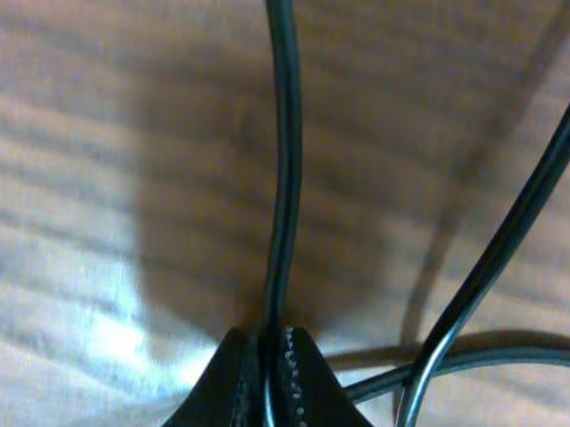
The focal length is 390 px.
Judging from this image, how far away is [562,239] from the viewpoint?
0.09m

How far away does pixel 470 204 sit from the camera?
89mm

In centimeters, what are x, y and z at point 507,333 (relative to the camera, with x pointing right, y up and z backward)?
(5.6, -3.0, -9.8)

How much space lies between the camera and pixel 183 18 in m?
0.08

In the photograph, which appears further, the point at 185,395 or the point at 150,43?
the point at 185,395

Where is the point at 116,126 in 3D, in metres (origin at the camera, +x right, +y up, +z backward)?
(-0.036, 0.019, -0.081)

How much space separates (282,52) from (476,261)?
6.5 cm

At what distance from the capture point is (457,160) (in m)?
0.09

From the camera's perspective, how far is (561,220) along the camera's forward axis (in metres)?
0.09

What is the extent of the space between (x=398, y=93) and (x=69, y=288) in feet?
0.28

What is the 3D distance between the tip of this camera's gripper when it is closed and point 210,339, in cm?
1.4

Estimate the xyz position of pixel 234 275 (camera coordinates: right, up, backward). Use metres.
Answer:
(-0.012, -0.015, -0.090)

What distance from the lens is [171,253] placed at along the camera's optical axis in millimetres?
88

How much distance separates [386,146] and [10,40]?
0.265ft

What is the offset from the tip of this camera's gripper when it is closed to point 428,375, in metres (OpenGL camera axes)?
(0.040, -0.006, 0.000)

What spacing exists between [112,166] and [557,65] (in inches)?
3.81

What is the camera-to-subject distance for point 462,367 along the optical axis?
0.322 feet

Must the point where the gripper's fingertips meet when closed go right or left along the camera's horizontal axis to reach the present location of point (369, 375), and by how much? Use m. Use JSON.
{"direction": "right", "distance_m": 0.027}

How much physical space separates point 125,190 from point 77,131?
0.02 meters

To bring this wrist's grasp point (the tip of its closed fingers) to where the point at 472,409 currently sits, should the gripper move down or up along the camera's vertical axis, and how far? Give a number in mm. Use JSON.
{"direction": "down", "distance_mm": 19}

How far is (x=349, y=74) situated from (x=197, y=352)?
2.93 inches

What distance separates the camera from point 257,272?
9.0 cm

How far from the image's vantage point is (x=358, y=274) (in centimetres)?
9.2
